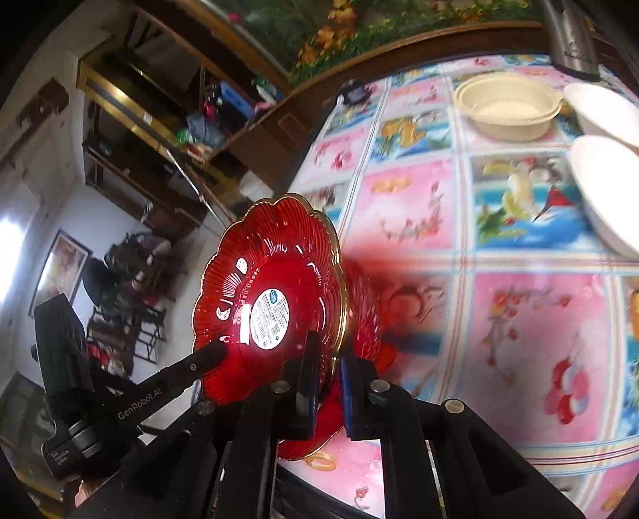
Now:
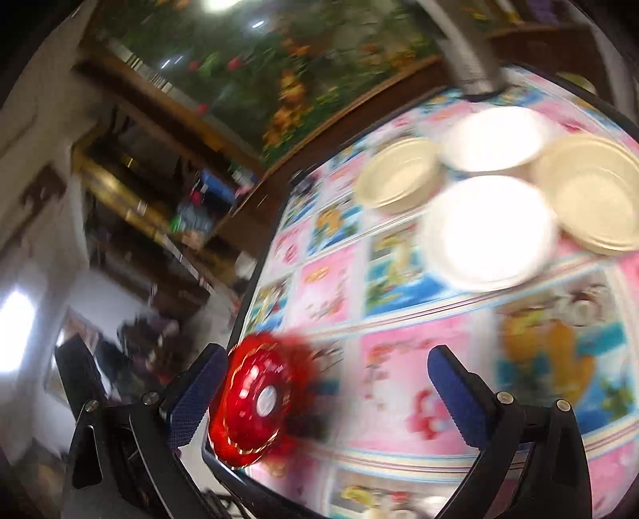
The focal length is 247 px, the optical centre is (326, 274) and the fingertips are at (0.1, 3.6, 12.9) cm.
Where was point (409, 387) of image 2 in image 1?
[546, 354]
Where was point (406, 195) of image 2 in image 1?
[524, 125]
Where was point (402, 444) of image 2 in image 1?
[537, 430]
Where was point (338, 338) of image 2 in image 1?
[440, 270]
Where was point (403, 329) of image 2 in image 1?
[535, 276]
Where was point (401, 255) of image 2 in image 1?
[519, 187]
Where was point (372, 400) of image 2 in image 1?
[496, 364]
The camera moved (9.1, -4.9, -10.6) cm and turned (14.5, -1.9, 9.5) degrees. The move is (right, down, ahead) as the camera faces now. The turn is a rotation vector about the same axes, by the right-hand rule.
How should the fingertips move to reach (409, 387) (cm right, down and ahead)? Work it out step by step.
In image 1: (546, 354)
Lens distortion: too large to triangulate
Depth ≈ 20.0 cm
Right of the camera ≈ 7.6 cm
Down from the camera ≈ 10.4 cm
From the fingertips = (right, down, depth) − fingertips = (7.6, 10.4, 20.0) − (0.1, 3.6, 12.9) = (7.5, 6.8, 7.1) cm
Is that point where the fingertips would close? no
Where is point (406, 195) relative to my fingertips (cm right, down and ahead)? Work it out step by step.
In image 1: (524, 125)
Lens distortion: too large to triangulate
Depth ≈ 28.3 cm
Right of the camera ≈ 10.0 cm
Down from the camera ≈ -9.8 cm
From the fingertips = (right, down, depth) − fingertips = (10.0, -9.8, 28.3) − (0.1, 3.6, 12.9) = (9.9, -13.4, 15.4) cm
Is that point where the fingertips would close? no
